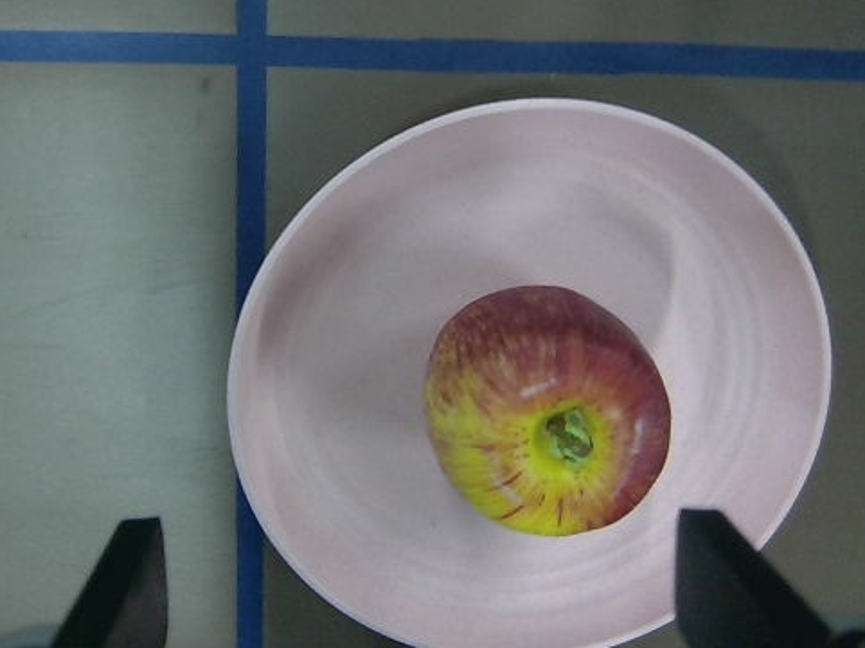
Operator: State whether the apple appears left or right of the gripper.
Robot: right
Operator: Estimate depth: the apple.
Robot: 22.5 centimetres
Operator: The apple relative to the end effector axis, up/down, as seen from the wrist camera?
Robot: 0.7 centimetres up
